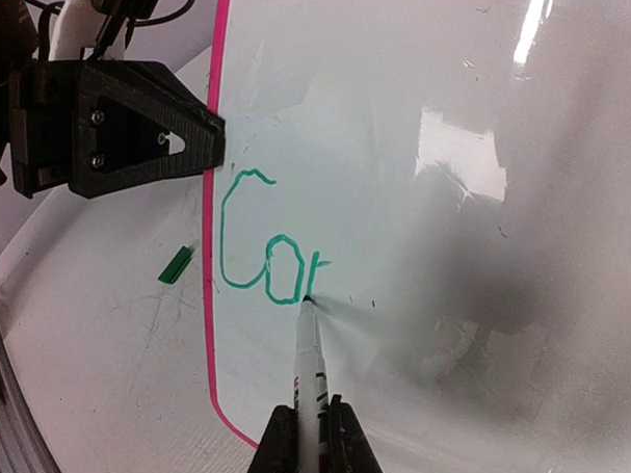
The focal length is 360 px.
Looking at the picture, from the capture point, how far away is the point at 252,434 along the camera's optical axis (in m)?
0.202

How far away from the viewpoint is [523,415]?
0.348ft

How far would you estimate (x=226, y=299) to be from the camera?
6.66 inches

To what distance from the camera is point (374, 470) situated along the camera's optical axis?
0.061 m

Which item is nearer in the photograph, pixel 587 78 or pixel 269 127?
pixel 587 78

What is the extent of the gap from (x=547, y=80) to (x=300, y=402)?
11.3 cm

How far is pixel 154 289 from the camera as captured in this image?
334 mm

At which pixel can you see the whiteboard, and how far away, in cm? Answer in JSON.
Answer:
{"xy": [453, 198], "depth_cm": 10.1}

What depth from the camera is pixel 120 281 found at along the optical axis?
1.150ft

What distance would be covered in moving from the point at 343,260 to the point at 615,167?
0.309ft

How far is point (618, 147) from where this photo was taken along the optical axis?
0.070m

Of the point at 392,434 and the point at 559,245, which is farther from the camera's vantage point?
the point at 392,434

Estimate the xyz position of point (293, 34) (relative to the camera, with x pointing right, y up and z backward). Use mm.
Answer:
(-7, 69, -110)

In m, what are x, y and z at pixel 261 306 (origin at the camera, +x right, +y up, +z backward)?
(-0.024, -0.031, -0.157)

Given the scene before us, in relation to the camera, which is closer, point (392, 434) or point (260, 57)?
point (260, 57)

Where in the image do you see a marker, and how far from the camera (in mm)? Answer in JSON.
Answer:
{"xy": [309, 353], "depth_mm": 115}

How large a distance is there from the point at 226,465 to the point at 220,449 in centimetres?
1.3

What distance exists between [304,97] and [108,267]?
0.353m

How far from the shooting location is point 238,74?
0.413ft
